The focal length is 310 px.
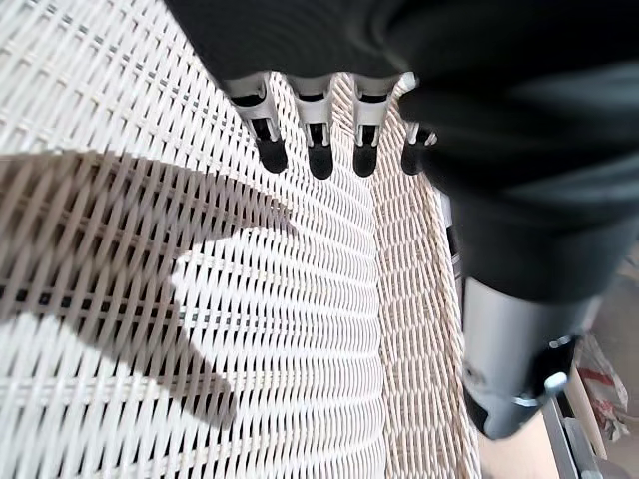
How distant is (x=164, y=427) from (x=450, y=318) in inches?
7.69

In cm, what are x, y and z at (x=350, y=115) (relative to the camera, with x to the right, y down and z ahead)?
(2.1, -12.4, 27.3)

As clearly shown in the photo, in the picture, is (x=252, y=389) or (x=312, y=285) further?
(x=312, y=285)

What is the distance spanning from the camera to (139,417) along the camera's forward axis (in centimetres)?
10.3

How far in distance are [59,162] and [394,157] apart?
0.849 ft

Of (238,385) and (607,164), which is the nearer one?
(607,164)

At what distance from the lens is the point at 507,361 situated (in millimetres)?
73

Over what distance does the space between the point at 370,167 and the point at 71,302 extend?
12.4 cm

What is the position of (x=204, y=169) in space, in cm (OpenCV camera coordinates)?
(-5.9, -4.2, 14.9)

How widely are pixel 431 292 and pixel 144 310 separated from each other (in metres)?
0.20

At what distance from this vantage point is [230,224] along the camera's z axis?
0.15 meters

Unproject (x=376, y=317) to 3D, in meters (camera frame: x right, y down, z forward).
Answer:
(0.040, 0.048, 0.245)

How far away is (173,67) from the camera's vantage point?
148 millimetres

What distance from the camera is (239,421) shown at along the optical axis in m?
0.13

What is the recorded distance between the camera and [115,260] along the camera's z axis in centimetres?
10.9

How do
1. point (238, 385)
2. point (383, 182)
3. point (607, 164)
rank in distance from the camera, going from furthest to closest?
1. point (383, 182)
2. point (238, 385)
3. point (607, 164)

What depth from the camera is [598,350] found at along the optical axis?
659 millimetres

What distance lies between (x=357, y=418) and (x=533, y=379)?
142 millimetres

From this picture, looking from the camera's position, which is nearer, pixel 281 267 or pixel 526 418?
pixel 526 418

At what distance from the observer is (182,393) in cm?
11.6

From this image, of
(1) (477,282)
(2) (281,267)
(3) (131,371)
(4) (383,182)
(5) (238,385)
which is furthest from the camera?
(4) (383,182)

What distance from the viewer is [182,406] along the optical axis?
0.12 meters

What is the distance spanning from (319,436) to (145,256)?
4.90 inches
